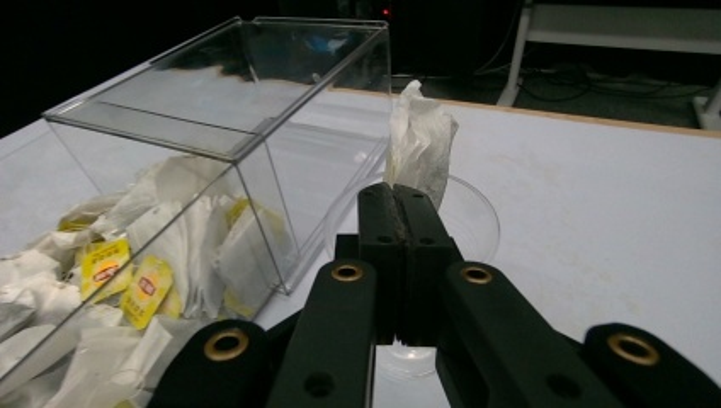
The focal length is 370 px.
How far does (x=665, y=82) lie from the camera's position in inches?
66.18

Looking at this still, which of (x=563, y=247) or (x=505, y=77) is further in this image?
(x=505, y=77)

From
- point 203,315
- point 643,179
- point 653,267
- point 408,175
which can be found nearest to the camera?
point 408,175

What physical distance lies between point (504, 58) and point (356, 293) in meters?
2.056

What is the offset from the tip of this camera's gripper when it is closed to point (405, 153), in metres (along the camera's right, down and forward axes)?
(0.008, -0.025, 0.025)

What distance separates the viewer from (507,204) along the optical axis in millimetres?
284

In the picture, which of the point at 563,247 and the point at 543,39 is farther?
the point at 543,39

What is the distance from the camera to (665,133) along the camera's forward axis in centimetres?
32.9

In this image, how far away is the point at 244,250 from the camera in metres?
0.200

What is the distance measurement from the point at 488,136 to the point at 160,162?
10.99 inches

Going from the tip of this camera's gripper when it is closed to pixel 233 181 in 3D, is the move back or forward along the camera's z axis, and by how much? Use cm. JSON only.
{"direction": "forward", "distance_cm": 6.2}

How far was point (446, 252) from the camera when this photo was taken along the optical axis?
80 mm

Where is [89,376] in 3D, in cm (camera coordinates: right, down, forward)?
(-11.0, 7.1, 15.0)

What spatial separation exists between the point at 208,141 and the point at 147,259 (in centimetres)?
7.5

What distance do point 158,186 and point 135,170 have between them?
0.066 metres

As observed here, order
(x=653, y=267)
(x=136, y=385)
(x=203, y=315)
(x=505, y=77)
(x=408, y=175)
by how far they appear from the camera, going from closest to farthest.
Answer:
(x=408, y=175) → (x=136, y=385) → (x=203, y=315) → (x=653, y=267) → (x=505, y=77)

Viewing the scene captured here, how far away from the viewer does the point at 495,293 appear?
0.067 meters

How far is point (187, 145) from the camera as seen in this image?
179 millimetres

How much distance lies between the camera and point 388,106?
32.3 centimetres

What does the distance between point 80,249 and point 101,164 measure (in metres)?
0.058

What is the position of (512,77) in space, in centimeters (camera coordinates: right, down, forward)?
(68.8, -56.9, 165.7)

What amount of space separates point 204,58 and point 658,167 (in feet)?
1.273

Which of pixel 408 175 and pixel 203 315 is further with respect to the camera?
pixel 203 315

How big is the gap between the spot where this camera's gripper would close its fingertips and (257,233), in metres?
0.111

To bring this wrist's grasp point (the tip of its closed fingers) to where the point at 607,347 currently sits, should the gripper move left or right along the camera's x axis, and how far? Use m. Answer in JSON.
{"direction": "right", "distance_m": 0.029}

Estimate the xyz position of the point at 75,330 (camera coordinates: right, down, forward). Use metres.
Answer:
(-0.128, 0.057, 0.165)

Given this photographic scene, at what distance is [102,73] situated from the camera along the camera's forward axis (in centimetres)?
102.9
